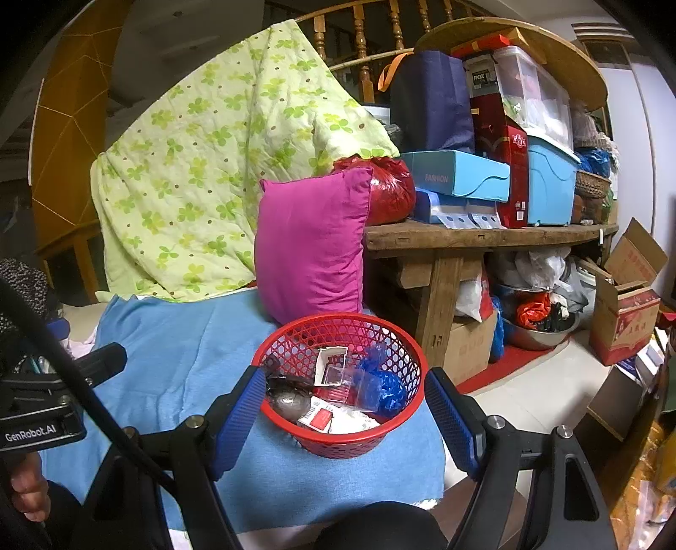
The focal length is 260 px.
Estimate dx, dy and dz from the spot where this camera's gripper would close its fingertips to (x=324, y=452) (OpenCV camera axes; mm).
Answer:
(-27, 180, 189)

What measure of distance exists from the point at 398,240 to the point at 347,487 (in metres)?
0.456

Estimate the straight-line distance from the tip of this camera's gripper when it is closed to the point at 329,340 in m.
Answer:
0.334

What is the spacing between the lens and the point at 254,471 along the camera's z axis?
0.309m

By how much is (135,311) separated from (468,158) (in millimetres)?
1124

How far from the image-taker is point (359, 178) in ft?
1.283

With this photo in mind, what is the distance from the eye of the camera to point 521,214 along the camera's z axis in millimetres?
622

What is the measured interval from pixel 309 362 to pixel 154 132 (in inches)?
51.92

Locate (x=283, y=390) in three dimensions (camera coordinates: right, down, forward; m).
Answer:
(-0.076, 0.119, 0.315)

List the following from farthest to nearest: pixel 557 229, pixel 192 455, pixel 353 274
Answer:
pixel 557 229 → pixel 353 274 → pixel 192 455

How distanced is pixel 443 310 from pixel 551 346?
2.948 feet

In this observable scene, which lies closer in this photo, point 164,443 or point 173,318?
point 164,443

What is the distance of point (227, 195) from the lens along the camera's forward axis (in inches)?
40.90

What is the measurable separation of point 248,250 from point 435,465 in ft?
3.352

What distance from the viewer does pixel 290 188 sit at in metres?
0.531

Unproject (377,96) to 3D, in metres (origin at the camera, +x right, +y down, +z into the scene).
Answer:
(0.198, -1.146, 1.142)

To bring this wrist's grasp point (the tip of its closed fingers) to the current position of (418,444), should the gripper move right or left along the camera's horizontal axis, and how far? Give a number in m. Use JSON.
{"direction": "right", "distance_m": 0.126}

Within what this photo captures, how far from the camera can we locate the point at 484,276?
0.785 m

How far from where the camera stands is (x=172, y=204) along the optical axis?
3.153 ft

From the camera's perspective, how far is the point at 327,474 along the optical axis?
1.032 feet

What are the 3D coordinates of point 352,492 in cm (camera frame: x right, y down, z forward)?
(1.4, 27.8, 29.6)

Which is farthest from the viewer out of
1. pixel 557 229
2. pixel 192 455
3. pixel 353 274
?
pixel 557 229

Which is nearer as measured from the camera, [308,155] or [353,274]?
[353,274]

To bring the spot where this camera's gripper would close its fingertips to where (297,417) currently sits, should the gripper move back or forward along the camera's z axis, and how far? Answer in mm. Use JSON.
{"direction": "forward", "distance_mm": 174}

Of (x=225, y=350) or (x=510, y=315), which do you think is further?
(x=510, y=315)

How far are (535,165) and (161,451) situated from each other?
979mm

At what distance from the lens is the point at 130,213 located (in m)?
0.876
